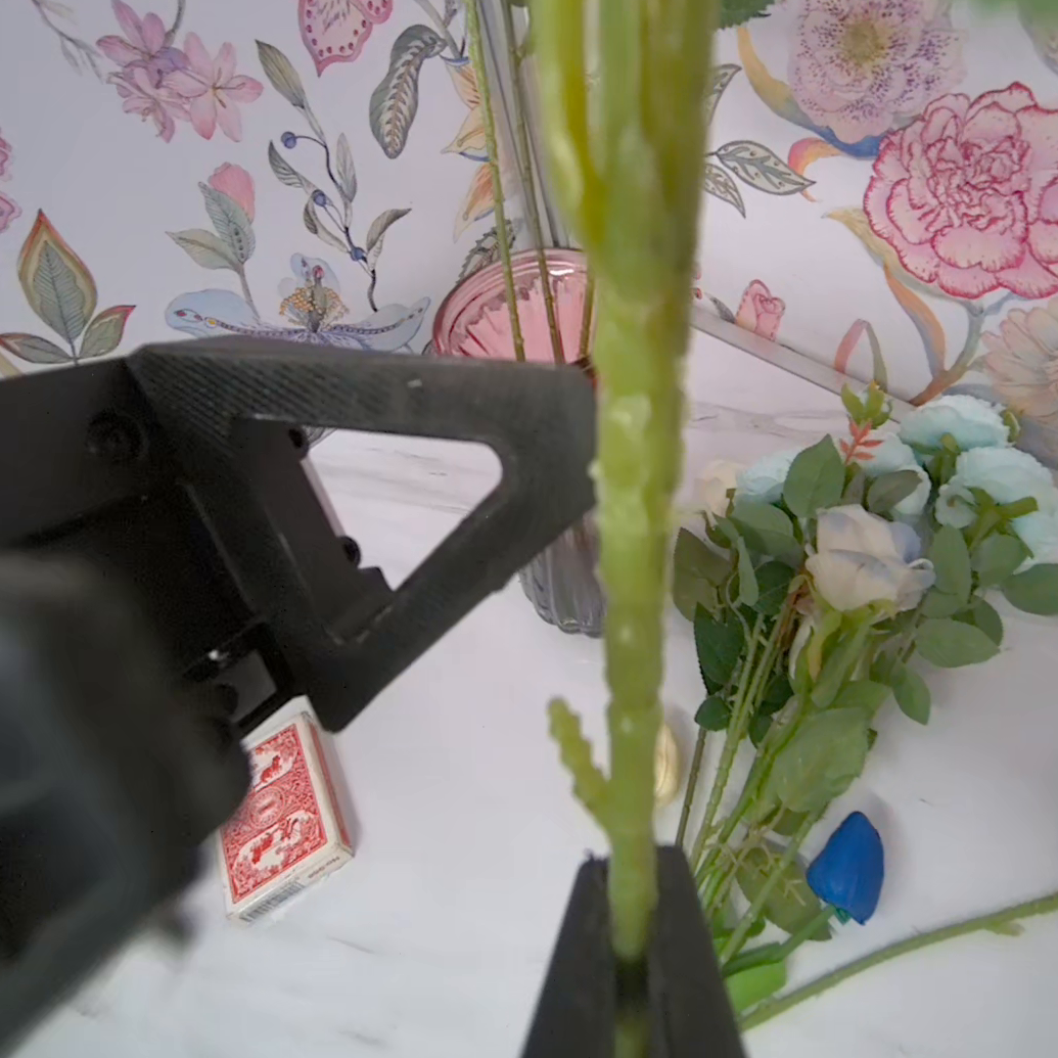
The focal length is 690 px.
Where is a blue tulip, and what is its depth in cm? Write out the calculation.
Pixel: (847, 872)
Edge pixels: (830, 905), (880, 835)
Apparent span = sqrt((880 - 830)^2 + (905 - 835)^2) = 86 px
Actual span: about 4.0 cm
Depth = focal length * actual span / apparent span = 690 * 4.0 / 86 = 32.1 cm
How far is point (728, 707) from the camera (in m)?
0.394
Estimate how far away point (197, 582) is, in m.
0.111
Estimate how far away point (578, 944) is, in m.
0.076
